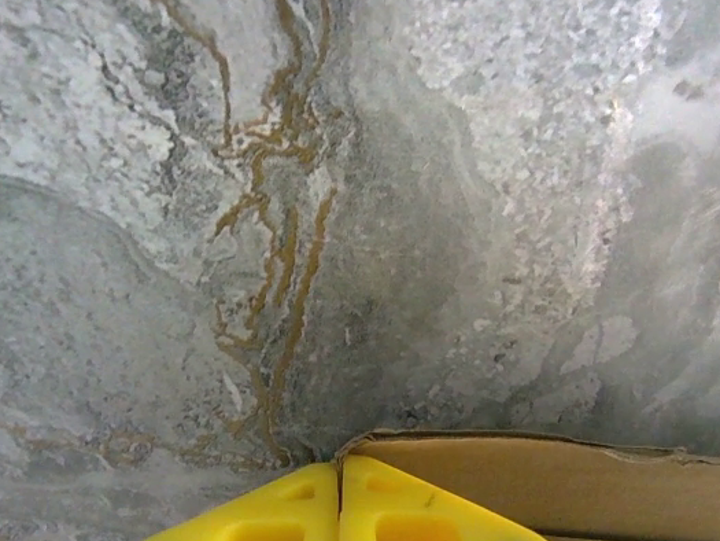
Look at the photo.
Tell me the distance from the viewpoint to the box seen at column 553, row 486. Answer in millimetres. A rough figure will do.
123 mm

Give me the depth of the spot at pixel column 135, row 300. Answer in millimetres. A rough figure will do.
92 mm

Judging from the image, how far is the spot at pixel column 172, row 43 from the spot at pixel column 235, row 287? Answer in millimetres. A rough figure will do.
40 mm

Please identify which of the spot at pixel column 472, row 0 and the spot at pixel column 619, row 348 is nearest the camera.
the spot at pixel column 472, row 0

Find the real distance, not the image one, between the spot at pixel column 713, row 361 and the box seen at column 553, row 486. Answer in millimetres. A rough figure will do.
44 mm

I need to know: is the spot at pixel column 172, row 43 over 33 mm from the camera? Yes or no?
yes

Not the pixel distance, the real one: how far is the spot at pixel column 472, row 0 from the spot at pixel column 619, row 348? Answer in millimetres. A rough figure will do.
76 mm

